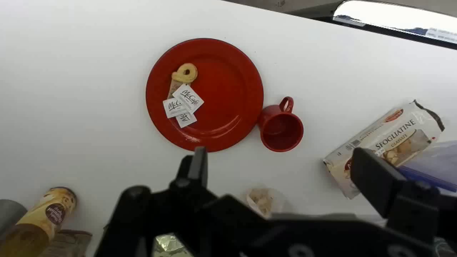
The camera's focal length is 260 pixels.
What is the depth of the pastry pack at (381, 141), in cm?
60.0
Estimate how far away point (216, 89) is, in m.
0.597
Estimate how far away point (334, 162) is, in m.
0.638
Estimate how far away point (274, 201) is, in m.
0.678
